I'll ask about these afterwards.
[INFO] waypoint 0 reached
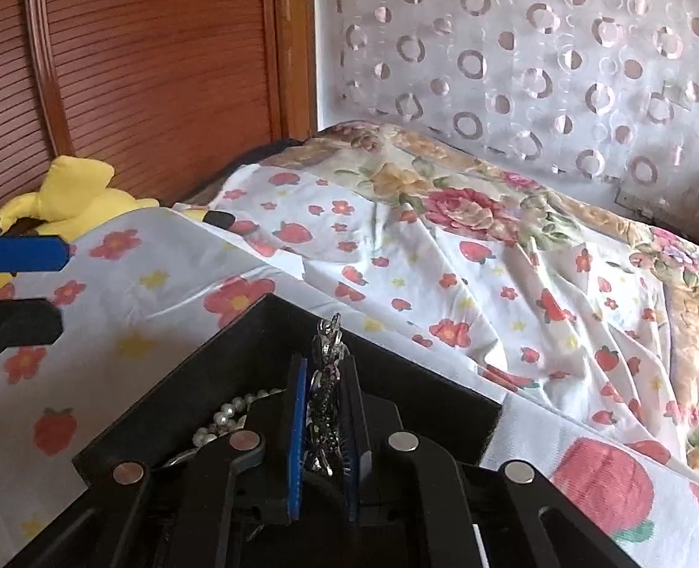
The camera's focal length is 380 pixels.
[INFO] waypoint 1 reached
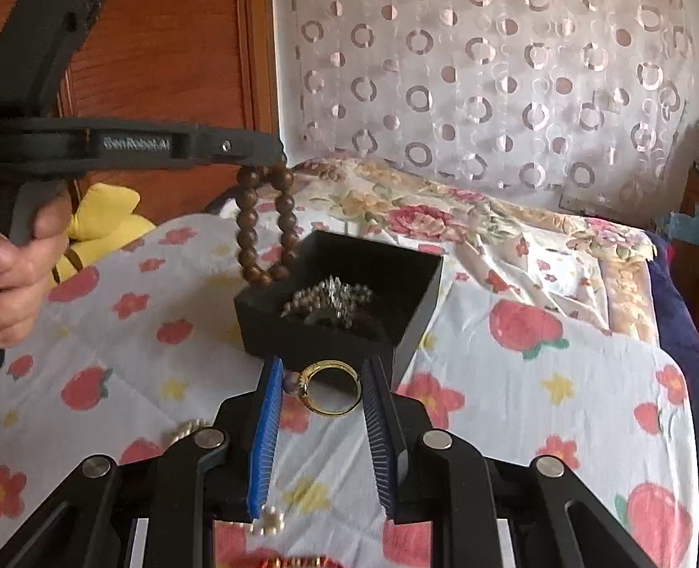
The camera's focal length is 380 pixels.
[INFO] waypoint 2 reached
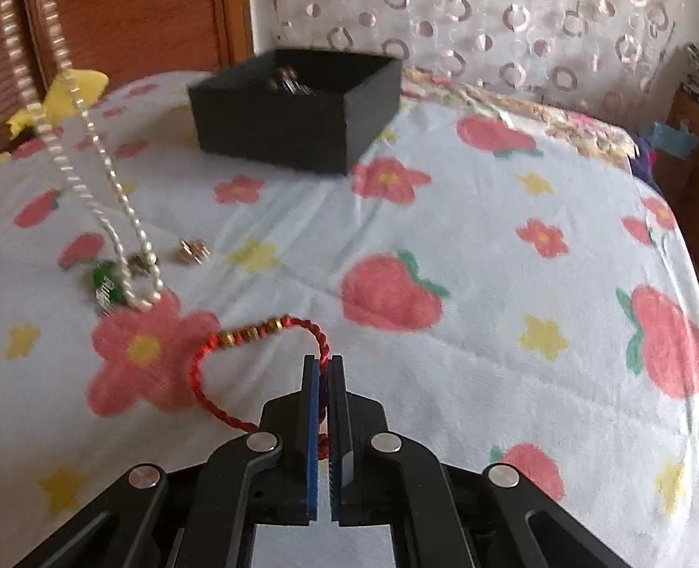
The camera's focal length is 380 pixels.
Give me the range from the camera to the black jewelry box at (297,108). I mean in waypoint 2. ~21.0 cm
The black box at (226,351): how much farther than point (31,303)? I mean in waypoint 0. ~8.0 cm
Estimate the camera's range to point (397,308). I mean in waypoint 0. ~63.2 cm
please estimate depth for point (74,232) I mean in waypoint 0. ~51.0 cm
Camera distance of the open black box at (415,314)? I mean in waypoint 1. ~25.1 cm
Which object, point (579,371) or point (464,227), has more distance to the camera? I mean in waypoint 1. point (464,227)
